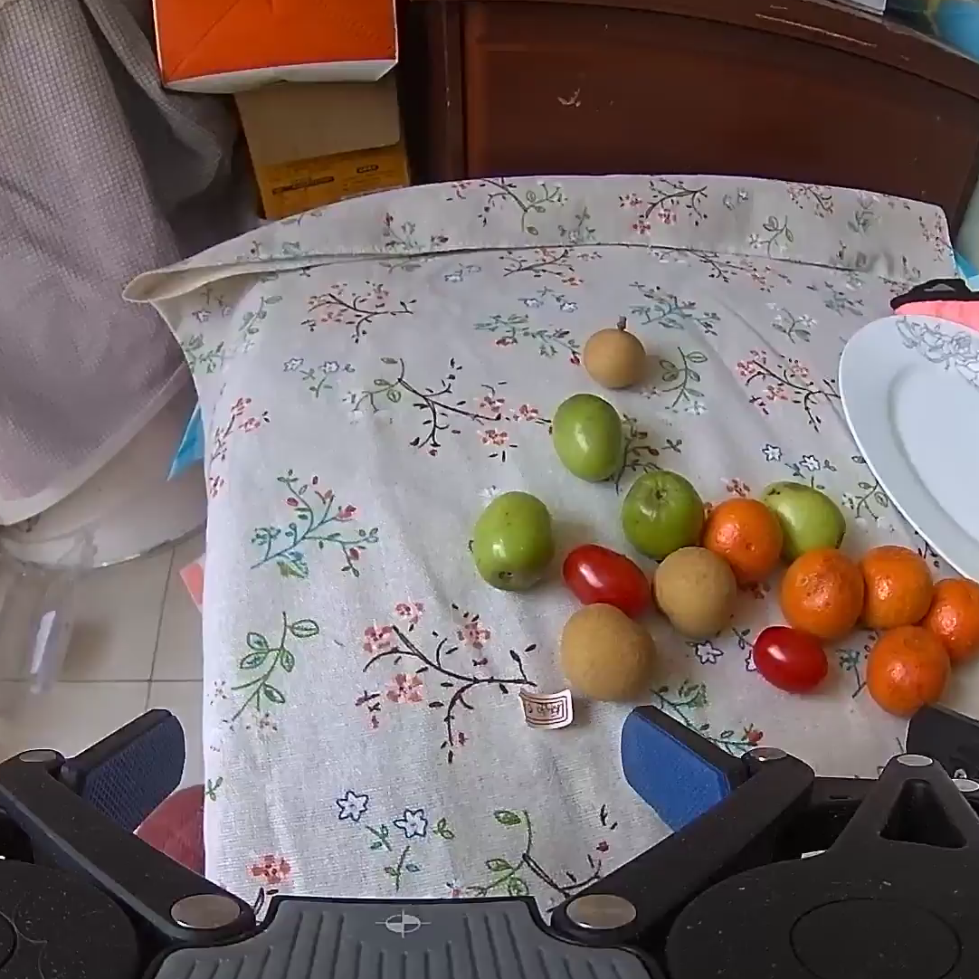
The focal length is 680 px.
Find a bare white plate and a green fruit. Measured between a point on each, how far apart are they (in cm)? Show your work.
Bare white plate: pixel (955, 434), depth: about 25.1 cm
Green fruit: pixel (512, 545), depth: about 21.2 cm
Difference in the image plane: about 24.6 cm
Depth difference = 25.1 - 21.2 = 3.9 cm
Distance = sqrt(difference in the image plane^2 + depth difference^2) = sqrt(24.6^2 + 3.9^2) = 24.9 cm
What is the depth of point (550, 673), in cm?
20.8
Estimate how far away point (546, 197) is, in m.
0.35
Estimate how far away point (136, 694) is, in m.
0.56
